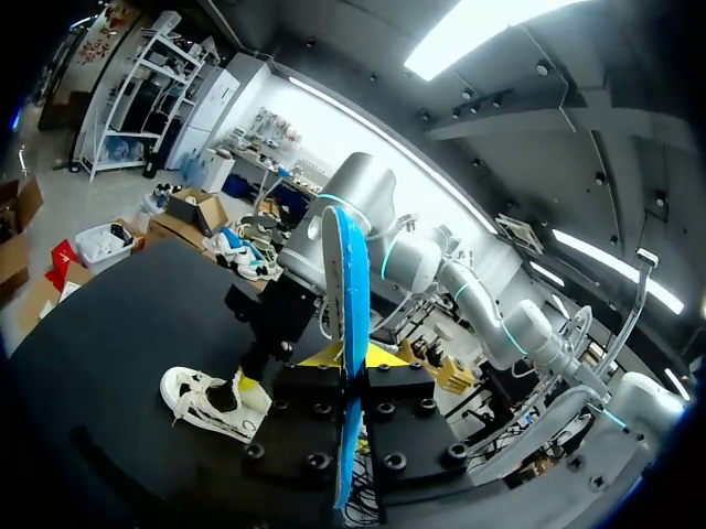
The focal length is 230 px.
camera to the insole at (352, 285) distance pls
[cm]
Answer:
9
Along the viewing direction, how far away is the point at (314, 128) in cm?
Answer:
420
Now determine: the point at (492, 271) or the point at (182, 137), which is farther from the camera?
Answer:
point at (492, 271)
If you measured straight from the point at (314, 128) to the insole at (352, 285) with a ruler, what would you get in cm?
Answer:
498
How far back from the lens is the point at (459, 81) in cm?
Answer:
228
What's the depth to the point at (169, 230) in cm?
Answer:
100
